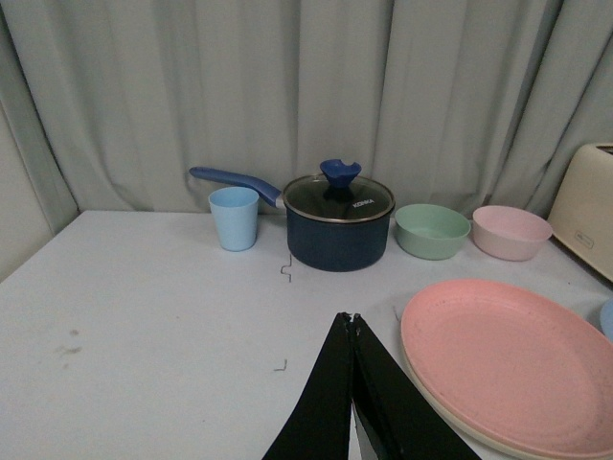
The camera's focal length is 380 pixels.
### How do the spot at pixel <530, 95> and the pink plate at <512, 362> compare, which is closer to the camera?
the pink plate at <512, 362>

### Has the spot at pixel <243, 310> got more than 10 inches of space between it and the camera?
yes

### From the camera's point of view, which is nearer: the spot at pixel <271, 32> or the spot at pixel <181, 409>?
the spot at pixel <181, 409>

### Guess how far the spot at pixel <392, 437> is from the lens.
2.5 inches

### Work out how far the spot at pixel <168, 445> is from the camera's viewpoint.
13.4 inches

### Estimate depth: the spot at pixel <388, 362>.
3.1 inches

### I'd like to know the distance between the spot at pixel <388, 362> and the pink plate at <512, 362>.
16.0 inches

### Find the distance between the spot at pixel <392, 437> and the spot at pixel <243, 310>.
17.6 inches

